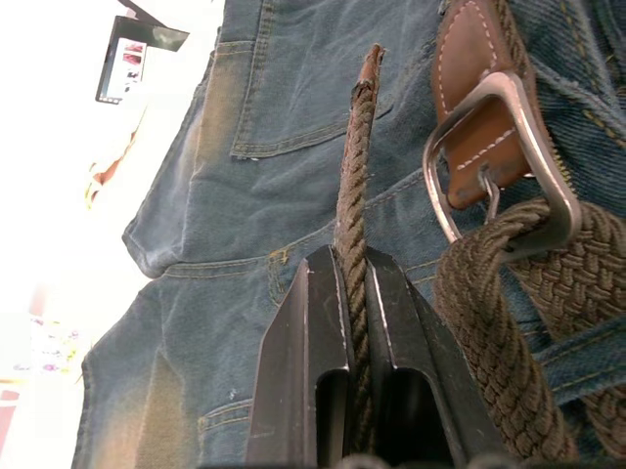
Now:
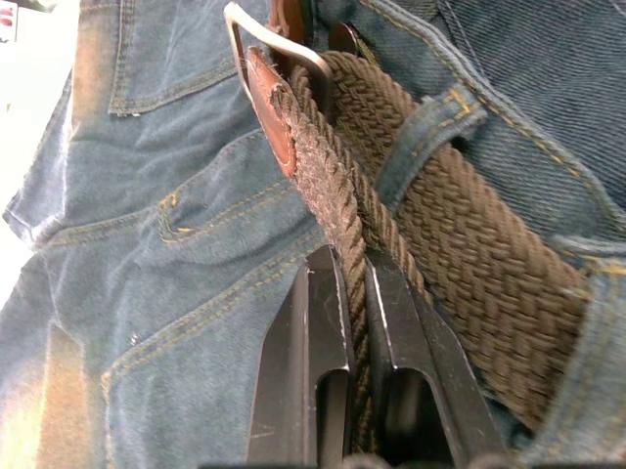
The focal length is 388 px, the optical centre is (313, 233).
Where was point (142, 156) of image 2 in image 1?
[255, 203]
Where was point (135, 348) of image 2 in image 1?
[233, 404]
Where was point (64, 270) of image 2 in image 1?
[174, 302]
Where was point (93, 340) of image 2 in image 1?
[194, 379]
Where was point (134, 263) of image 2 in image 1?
[242, 315]
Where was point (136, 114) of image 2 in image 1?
[255, 159]
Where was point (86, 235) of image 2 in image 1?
[198, 273]
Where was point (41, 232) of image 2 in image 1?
[156, 259]
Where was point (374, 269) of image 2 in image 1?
on the gripper
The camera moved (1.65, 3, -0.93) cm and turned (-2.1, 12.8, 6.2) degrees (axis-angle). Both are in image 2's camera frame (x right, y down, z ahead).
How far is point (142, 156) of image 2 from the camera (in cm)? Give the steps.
Same point in image 1: (255, 203)
Lens distortion: small
Without the rotation = (255, 203) rotated by (2.1, -12.8, -6.2) degrees = (158, 198)
Disparity in y = 198 - 156 = 42 px
Pixels from centre = 198 - 233 = -35 px
Depth = (focal length * move down - pixels from centre * move ahead) / disparity = (388 * 3 - (-35) * (-0.93)) / 42 = (1164 - 32.55) / 42 = 1131.45 / 42 = 26.9 cm
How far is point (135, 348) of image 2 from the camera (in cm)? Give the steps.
Same point in image 1: (233, 404)
Lens distortion: small
Without the rotation = (233, 404) rotated by (2.1, -12.8, -6.2) degrees = (159, 411)
Disparity in y = 411 - 348 = 63 px
Pixels from centre = 411 - 233 = 178 px
Depth = (focal length * move down - pixels from centre * move ahead) / disparity = (388 * 3 - 178 * (-0.93)) / 63 = (1164 - (-165.54)) / 63 = 1329.54 / 63 = 21.1 cm
